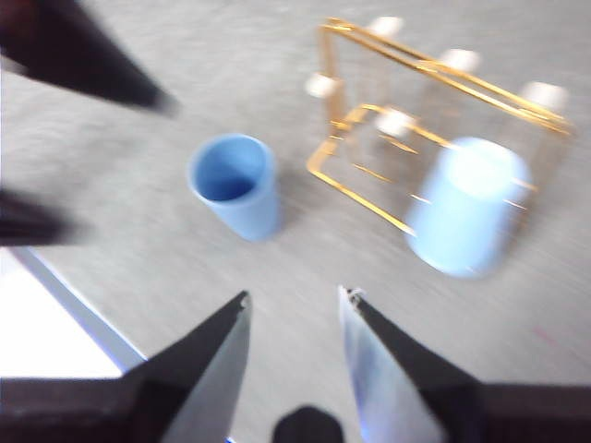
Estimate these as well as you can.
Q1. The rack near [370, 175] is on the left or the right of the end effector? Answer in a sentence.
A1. In the photo, the rack near [370, 175] is found to the right of the gripper.

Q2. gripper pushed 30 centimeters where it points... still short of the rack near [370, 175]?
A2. Yes

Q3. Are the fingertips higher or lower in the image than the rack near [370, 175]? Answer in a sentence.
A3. The fingertips are lower in the image.

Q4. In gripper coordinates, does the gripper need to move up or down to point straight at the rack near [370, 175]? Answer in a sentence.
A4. In the gripper's frame, the vertical direction toward the rack near [370, 175] is down.

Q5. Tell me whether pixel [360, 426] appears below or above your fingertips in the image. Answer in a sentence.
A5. Pixel [360, 426] appears below the fingertips in the image.

